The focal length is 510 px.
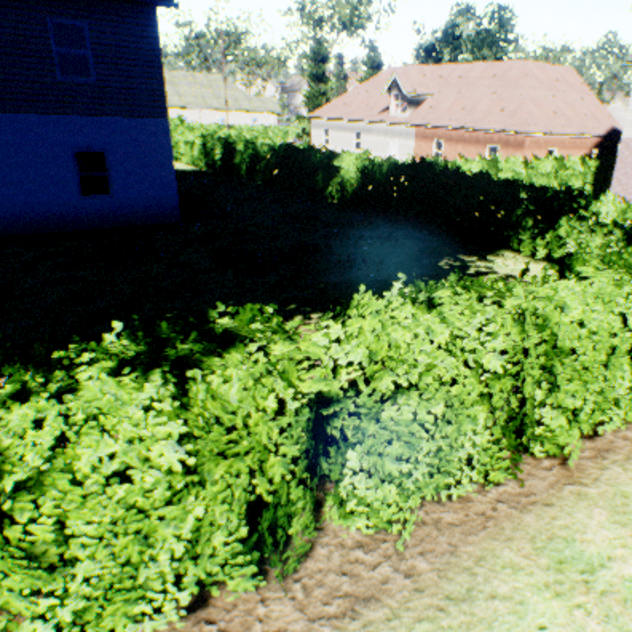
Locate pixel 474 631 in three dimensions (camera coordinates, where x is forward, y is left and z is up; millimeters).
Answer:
(4129, -1371, -2708)

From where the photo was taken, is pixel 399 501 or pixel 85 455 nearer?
pixel 85 455

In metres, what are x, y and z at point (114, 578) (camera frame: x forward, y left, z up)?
(3.63, 1.34, -1.79)

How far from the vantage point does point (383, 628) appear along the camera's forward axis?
4227mm

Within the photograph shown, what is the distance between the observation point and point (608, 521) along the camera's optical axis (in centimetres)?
520

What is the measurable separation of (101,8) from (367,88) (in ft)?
108

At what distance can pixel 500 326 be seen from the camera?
5.40m

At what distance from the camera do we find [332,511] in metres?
5.41

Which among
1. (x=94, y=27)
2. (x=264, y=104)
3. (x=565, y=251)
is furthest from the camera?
(x=264, y=104)

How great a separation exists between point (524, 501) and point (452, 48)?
5156cm

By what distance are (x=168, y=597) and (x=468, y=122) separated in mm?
34746

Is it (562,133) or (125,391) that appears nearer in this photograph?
(125,391)

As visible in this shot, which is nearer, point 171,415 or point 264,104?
point 171,415

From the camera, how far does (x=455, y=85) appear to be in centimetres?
3734

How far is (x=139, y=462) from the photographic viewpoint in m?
3.74

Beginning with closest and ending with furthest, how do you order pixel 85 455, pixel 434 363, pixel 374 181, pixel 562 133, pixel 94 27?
pixel 85 455 < pixel 434 363 < pixel 94 27 < pixel 374 181 < pixel 562 133

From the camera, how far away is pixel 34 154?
56.0ft

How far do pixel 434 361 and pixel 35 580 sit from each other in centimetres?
331

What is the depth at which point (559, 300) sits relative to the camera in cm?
582

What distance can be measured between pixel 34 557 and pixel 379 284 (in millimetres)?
10321

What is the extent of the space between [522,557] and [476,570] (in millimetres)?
531

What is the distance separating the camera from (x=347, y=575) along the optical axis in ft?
15.6

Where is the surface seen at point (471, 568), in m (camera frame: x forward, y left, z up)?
(4.73, -1.53, -2.47)
